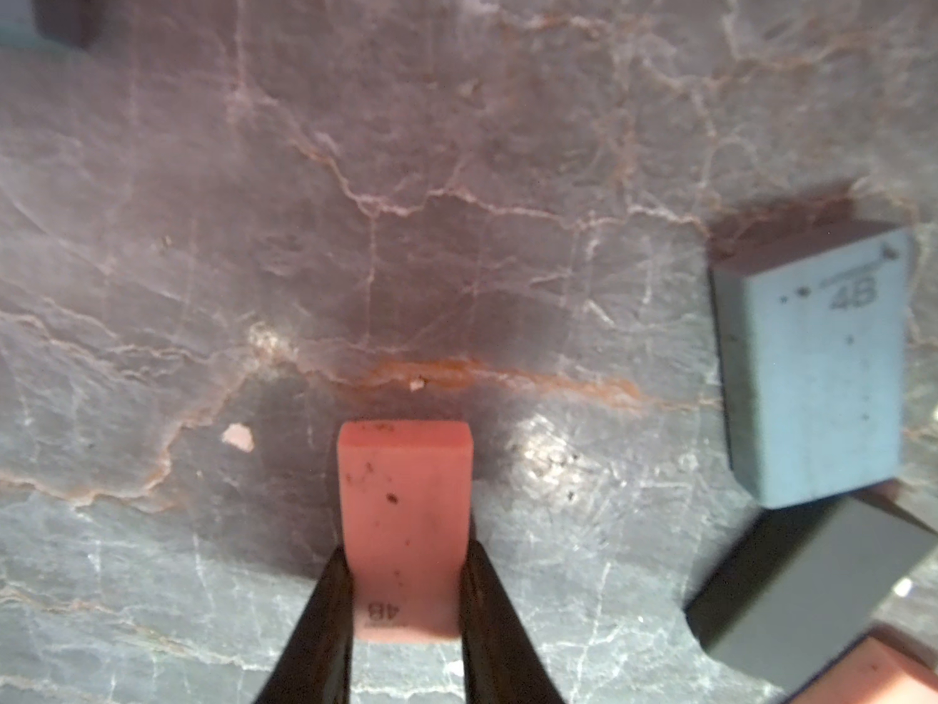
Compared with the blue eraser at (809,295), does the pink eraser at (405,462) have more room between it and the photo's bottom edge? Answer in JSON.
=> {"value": "no"}
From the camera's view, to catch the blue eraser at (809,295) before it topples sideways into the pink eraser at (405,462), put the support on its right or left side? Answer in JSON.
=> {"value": "left"}
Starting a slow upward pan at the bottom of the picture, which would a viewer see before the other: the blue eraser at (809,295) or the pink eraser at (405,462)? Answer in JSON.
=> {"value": "the pink eraser"}
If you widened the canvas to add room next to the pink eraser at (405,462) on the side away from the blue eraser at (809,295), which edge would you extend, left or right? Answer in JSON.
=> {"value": "left"}
